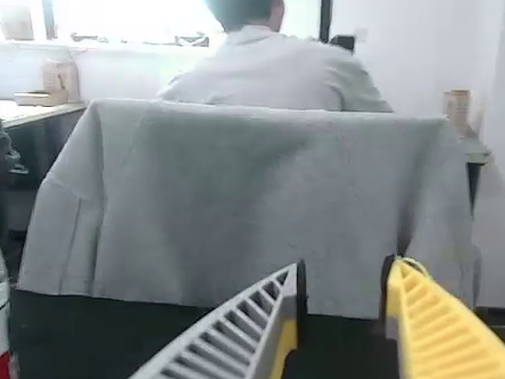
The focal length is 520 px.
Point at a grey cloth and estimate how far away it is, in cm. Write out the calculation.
Pixel: (172, 203)
Edge pixels: (38, 197), (470, 220)
Apparent size = √((470 - 38)² + (220 - 197)²) = 433 px
Actual size ≈ 54.9 cm
Distance from the camera = focal length × actual size / apparent size = 520 × 54.9 / 433 = 65.9 cm
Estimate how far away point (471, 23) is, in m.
2.340
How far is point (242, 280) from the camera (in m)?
0.666
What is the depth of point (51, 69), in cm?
249.1
